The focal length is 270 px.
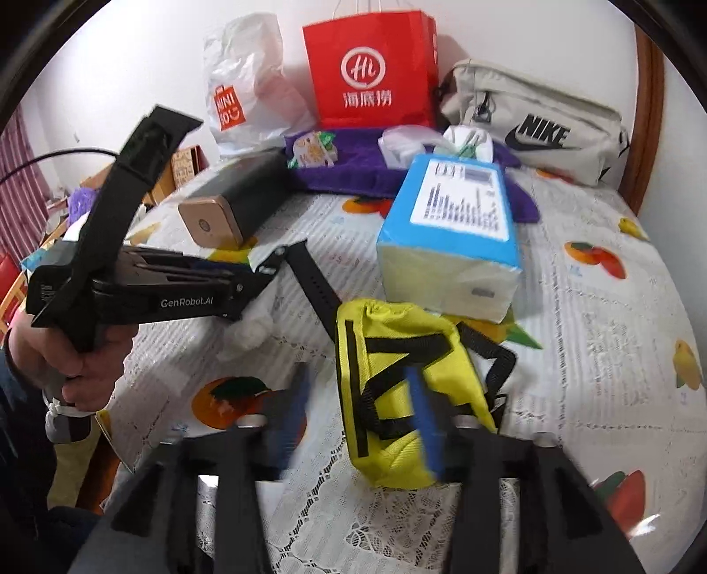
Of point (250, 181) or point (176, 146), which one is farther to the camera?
point (250, 181)

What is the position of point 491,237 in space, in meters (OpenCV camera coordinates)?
(0.080, -0.038, 0.148)

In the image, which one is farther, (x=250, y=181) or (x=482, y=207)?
(x=250, y=181)

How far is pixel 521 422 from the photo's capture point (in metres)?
0.125

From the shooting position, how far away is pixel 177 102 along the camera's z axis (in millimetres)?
594

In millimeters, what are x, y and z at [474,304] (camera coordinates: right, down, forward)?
(76, 3, 169)

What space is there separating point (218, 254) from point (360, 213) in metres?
0.163

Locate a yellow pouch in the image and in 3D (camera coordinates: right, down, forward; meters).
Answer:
(389,336), at (0.017, 0.020, 0.154)

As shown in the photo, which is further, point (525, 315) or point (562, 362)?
point (525, 315)

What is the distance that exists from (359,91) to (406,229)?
41.8 centimetres

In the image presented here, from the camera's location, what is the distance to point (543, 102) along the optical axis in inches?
10.96

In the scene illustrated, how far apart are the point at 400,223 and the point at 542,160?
0.383 m

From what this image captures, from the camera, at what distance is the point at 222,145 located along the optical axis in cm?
51.8

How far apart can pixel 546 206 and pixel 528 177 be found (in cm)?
9.7

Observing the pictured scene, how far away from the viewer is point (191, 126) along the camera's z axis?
3.65 inches

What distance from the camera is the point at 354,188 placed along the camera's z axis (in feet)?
0.972

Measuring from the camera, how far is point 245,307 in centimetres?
19.5

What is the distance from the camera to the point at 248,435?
6.6cm
